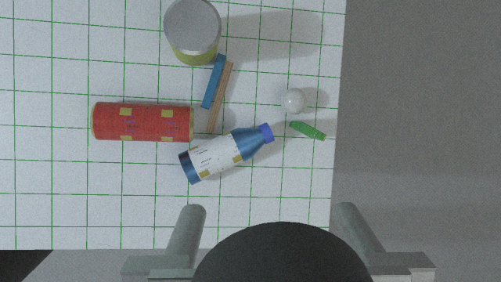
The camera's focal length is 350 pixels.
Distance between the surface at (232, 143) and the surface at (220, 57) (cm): 12
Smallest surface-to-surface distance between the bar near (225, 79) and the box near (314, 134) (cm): 11
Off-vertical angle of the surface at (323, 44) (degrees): 90
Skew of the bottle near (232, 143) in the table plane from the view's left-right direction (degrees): 23
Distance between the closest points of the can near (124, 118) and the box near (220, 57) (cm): 1
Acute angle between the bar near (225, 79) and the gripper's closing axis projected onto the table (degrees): 73
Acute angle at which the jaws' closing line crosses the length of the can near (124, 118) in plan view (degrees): 3
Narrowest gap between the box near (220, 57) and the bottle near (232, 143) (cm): 4
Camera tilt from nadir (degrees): 10
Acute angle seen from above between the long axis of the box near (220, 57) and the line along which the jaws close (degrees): 71
